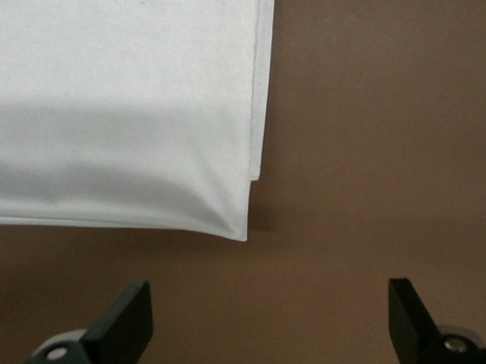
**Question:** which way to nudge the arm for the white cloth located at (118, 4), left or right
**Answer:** left

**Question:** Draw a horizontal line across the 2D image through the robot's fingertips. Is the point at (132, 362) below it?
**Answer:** yes

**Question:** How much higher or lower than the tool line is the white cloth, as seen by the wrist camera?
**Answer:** 13.4 cm up

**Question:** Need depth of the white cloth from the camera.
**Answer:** 26.3 cm

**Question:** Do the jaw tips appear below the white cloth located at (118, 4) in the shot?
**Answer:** yes

